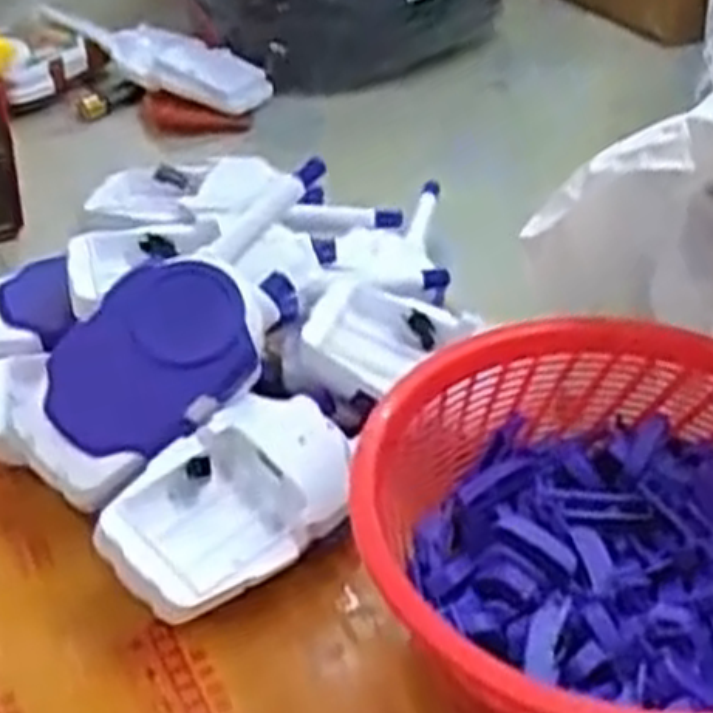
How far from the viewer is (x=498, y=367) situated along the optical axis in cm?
45.7

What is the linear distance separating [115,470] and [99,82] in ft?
1.314

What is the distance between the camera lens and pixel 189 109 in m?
0.728

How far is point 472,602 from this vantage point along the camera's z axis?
0.399m

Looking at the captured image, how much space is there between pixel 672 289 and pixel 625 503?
174 mm

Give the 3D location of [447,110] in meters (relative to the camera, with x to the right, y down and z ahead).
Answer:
(0.064, -0.173, 0.816)

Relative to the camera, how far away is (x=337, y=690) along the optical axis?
0.415m

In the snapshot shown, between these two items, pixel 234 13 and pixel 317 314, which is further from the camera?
pixel 234 13

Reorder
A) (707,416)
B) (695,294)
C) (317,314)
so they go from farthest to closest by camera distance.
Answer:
(695,294), (317,314), (707,416)

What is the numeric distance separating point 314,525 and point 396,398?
0.194 feet

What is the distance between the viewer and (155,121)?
730mm

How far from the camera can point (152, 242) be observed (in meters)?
0.537

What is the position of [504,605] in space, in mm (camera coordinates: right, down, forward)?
(51, 86, 405)

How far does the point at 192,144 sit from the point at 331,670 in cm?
41.0

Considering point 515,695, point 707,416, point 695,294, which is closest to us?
point 515,695

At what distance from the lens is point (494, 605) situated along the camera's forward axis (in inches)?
15.95

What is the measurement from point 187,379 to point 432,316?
0.391 ft

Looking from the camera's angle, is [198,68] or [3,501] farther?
[198,68]

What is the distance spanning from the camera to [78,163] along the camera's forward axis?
2.556 feet

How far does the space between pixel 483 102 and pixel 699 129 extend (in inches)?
16.38

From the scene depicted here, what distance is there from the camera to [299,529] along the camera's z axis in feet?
1.449

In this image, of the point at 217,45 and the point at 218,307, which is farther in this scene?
the point at 217,45

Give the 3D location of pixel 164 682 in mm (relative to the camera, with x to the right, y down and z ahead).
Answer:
(-68, 115, 418)
